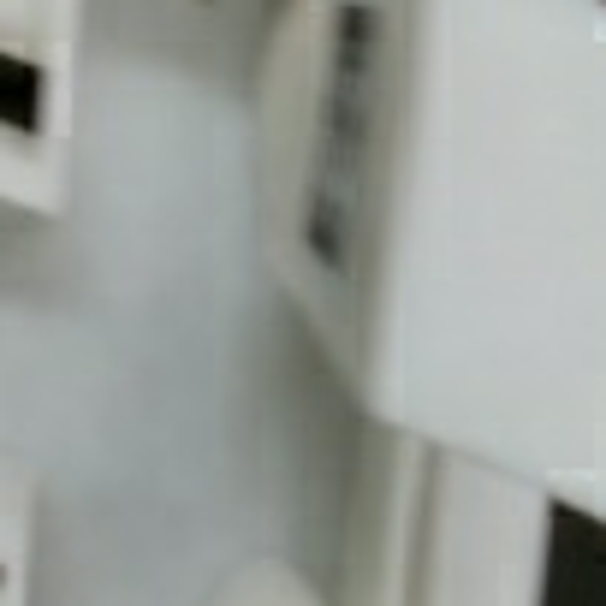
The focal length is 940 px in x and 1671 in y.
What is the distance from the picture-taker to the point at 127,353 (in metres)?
0.183

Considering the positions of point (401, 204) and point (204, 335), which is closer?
point (401, 204)

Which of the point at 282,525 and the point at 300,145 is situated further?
the point at 282,525

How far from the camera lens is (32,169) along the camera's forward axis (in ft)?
0.496

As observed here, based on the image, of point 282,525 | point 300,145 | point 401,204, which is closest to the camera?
point 401,204

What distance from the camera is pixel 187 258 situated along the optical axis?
183 mm

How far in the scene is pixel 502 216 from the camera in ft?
0.334

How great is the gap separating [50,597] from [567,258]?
118 mm

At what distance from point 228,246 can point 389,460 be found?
0.040m

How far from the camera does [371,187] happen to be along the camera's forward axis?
0.359ft

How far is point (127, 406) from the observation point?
18.4 cm

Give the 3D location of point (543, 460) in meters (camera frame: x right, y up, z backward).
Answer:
(0.026, -0.010, -0.105)

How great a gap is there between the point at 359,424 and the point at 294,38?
0.167 ft

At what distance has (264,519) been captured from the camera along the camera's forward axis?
191 mm

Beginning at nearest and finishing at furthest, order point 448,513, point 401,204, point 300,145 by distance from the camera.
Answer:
1. point 401,204
2. point 300,145
3. point 448,513

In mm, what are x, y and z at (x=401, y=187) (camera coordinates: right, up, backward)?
(10, 7, -101)

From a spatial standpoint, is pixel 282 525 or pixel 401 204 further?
pixel 282 525

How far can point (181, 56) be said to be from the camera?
17.9cm

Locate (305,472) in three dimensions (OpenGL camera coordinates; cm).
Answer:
(0.1, -2.0, -19.2)

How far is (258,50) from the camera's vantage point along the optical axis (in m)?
0.181
